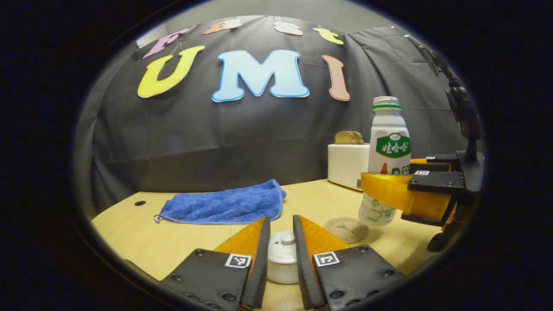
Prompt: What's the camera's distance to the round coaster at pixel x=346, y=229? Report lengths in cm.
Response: 23.5 cm

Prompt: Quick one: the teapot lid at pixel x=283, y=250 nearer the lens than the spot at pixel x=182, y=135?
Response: yes

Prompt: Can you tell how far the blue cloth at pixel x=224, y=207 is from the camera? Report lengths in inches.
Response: 13.4 in

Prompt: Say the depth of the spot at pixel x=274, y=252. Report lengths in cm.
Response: 9.2 cm

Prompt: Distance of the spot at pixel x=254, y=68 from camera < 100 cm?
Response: yes

